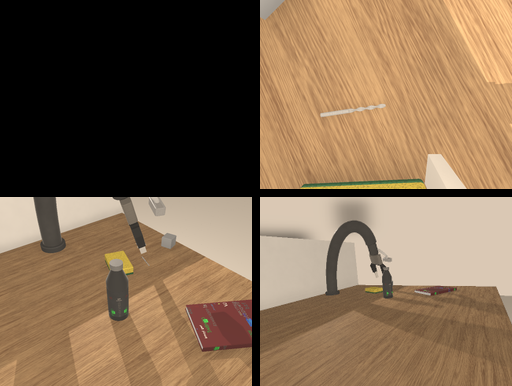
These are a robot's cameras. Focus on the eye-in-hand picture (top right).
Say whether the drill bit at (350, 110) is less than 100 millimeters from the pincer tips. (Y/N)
Y

